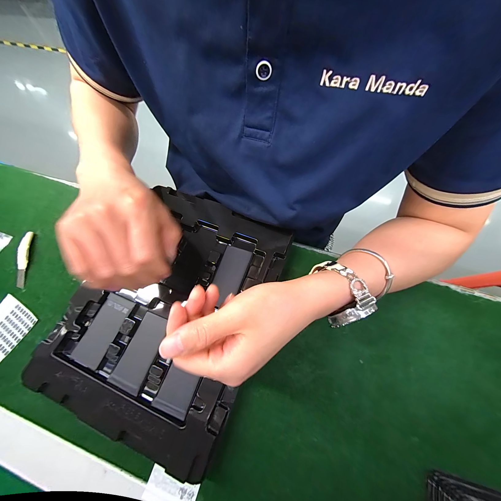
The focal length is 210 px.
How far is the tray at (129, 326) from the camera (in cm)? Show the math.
Opposite edges: (207, 199), (110, 439)
Real size across the line of sight ~ 31.5 cm
Size in pixels = sqrt((207 - 110)**2 + (439 - 199)**2) = 259 px
Distance = focal length * real size / size in pixels = 210 * 31.5 / 259 = 25.5 cm
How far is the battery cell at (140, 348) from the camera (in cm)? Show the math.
Opposite edges: (162, 317), (121, 389)
Real size across the line of sight ~ 9.2 cm
Size in pixels = sqrt((162 - 121)**2 + (389 - 317)**2) = 83 px
Distance = focal length * real size / size in pixels = 210 * 9.2 / 83 = 23.3 cm
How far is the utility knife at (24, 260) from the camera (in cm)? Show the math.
Opposite edges: (28, 231), (17, 287)
Real size across the line of sight ~ 8.3 cm
Size in pixels = sqrt((28 - 17)**2 + (287 - 231)**2) = 57 px
Distance = focal length * real size / size in pixels = 210 * 8.3 / 57 = 30.6 cm
